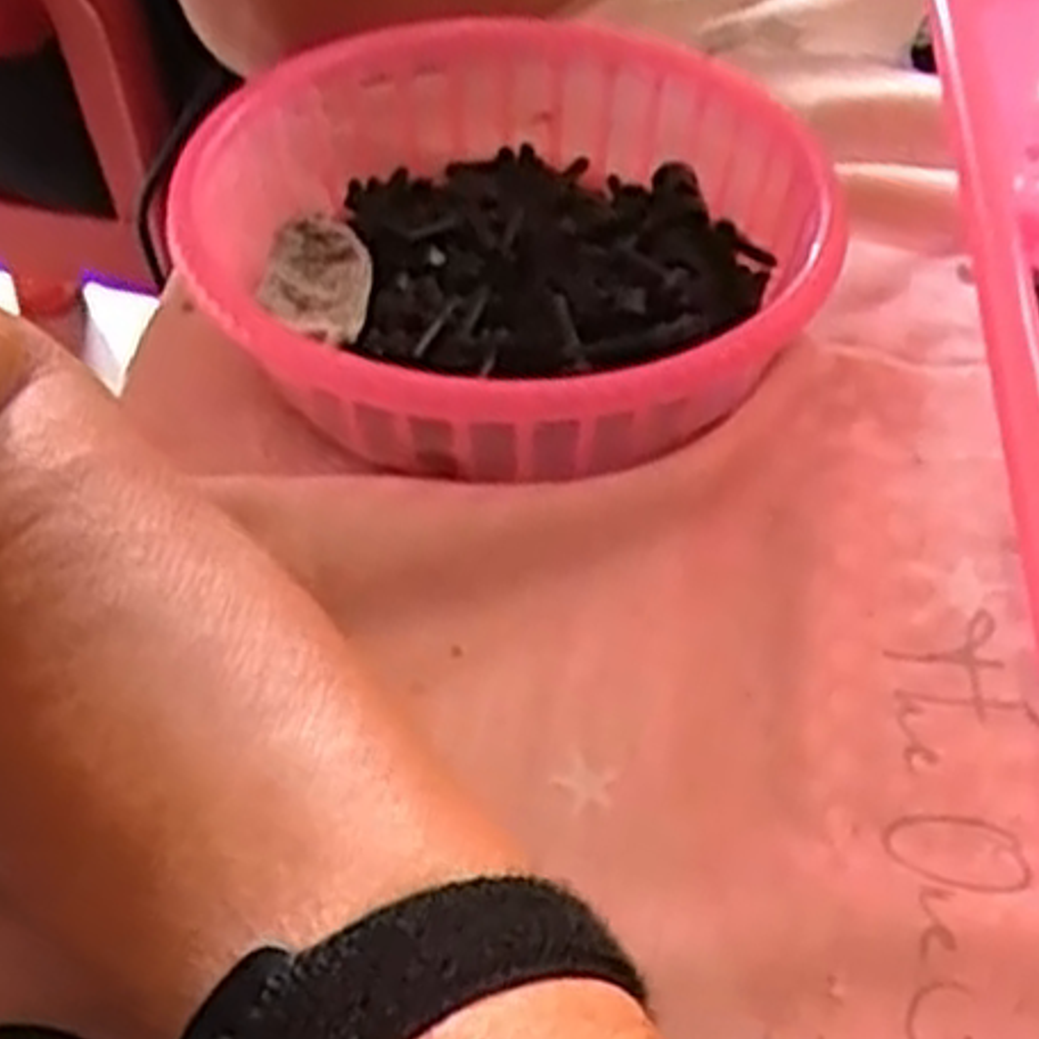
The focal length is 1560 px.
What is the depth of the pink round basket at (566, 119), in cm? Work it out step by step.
Edge pixels: (168, 251), (846, 251)
Real size ~ 18.3 cm
Size in the image = 846 - 168 = 678 px
Distance from the camera = focal length * real size / size in the image = 1560 * 18.3 / 678 = 42.1 cm
